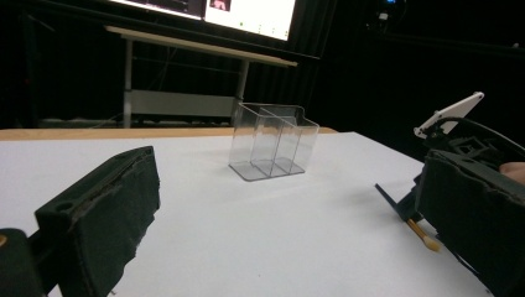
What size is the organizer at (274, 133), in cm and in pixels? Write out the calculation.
Actual size ≈ 13.3 cm
Edges: (233, 140), (313, 145)
Apparent size = sqrt((313 - 233)^2 + (145 - 140)^2) = 80 px
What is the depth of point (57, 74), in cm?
174.8
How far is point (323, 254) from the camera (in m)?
0.284
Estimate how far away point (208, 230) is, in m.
0.278
